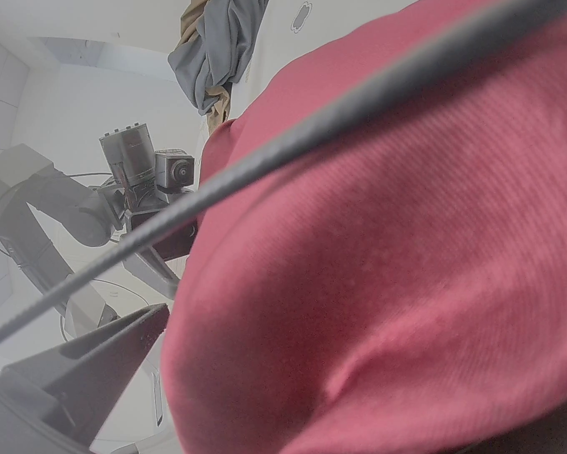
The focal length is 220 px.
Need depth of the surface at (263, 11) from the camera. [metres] 0.298 m
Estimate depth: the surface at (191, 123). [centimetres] 277.8 cm
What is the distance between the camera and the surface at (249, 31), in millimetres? 312 mm
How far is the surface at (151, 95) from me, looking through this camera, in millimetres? 2447 mm
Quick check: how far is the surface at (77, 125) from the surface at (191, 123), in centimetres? 161.9 cm
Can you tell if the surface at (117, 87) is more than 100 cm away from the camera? yep
